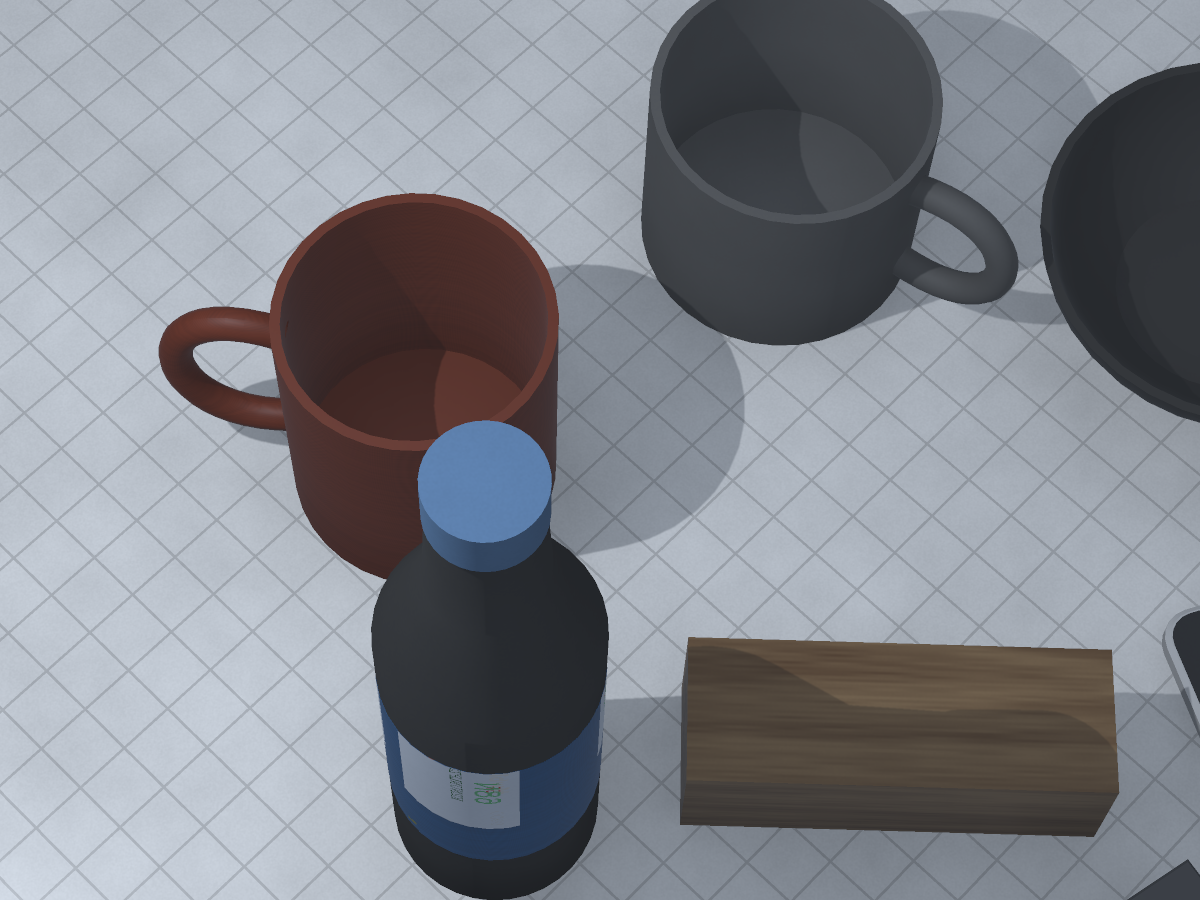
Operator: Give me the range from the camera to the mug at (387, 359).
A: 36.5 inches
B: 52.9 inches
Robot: A
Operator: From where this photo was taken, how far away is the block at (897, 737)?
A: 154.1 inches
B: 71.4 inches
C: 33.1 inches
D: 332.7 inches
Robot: C
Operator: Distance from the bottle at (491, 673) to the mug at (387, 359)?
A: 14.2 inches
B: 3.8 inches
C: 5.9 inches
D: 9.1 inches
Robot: D
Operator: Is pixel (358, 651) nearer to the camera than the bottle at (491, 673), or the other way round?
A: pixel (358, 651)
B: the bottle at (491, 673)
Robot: B
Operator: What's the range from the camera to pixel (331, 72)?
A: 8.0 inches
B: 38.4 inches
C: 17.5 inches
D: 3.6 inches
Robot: B
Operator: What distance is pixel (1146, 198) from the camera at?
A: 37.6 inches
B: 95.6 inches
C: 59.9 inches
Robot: A
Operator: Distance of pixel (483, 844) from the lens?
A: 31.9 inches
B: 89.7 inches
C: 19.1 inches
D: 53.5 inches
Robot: A
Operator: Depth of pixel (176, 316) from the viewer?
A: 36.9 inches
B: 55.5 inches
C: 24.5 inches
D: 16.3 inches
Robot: A
